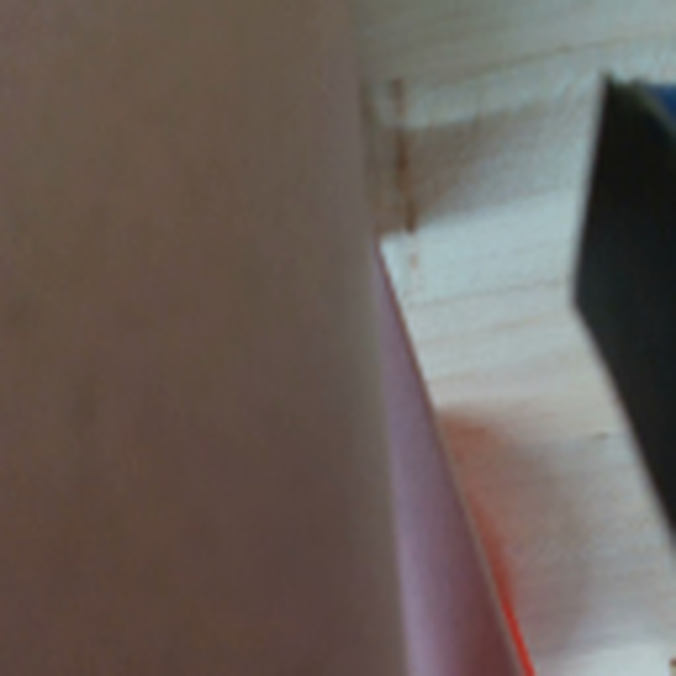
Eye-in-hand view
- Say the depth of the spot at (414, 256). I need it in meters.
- 0.133m.
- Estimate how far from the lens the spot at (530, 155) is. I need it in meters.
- 0.122m.
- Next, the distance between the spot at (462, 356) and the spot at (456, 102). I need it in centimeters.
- 4.5cm.
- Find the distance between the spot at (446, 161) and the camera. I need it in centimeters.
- 12.3cm.
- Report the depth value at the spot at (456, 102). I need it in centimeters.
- 11.7cm.
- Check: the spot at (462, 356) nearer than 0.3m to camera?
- Yes.
